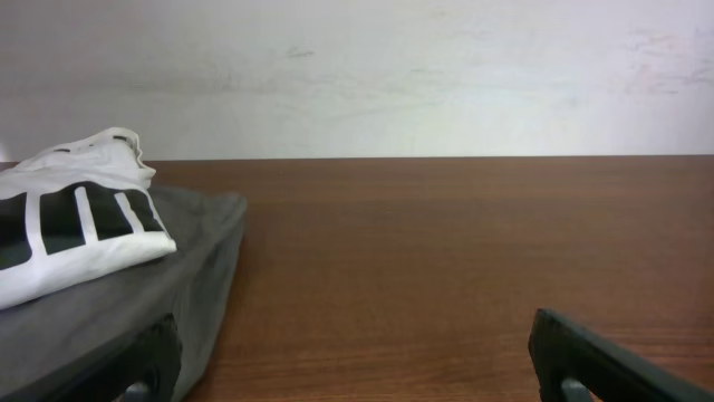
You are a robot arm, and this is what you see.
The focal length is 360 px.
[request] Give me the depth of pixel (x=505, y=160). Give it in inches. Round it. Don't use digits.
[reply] twenty-five inches
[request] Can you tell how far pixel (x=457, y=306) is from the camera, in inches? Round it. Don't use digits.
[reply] thirteen inches
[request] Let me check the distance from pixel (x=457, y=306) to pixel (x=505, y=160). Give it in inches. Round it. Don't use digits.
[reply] fifteen inches
